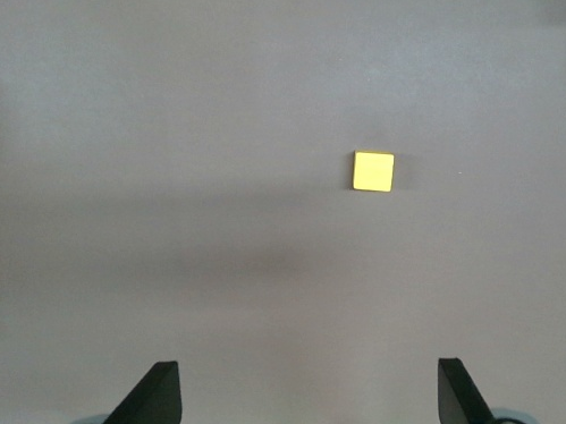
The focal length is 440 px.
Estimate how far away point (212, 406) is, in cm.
70.4
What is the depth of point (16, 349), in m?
0.689
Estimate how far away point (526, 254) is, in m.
0.647
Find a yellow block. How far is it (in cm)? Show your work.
Location: (372, 166)
Opposite edges: (354, 170), (392, 172)
Size in pixels = √((392 - 354)² + (172 - 170)²) = 38 px
Actual size ≈ 5.1 cm
Depth = focal length · actual size / size in pixels = 440 · 5.1 / 38 = 59.1 cm
